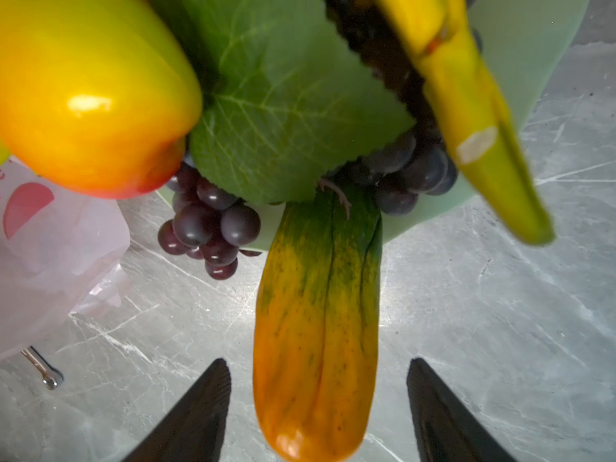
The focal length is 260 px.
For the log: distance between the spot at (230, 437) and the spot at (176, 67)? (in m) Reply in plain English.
The spot at (230, 437) and the spot at (176, 67) sit about 0.320 m from each other.

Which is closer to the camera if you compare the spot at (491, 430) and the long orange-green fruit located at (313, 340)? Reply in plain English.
Of the spot at (491, 430) and the long orange-green fruit located at (313, 340), the camera is closer to the long orange-green fruit located at (313, 340).

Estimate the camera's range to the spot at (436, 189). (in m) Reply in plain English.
The camera sees the spot at (436, 189) at a depth of 0.103 m.

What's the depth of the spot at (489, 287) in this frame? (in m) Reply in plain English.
Looking through the camera, the spot at (489, 287) is about 0.191 m away.

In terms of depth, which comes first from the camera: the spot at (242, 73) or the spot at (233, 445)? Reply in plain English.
In this photo, of the spot at (242, 73) and the spot at (233, 445), the one closer to the camera is the spot at (242, 73).

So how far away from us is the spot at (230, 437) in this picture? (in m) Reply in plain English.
Seen from the camera, the spot at (230, 437) lies at a depth of 0.276 m.

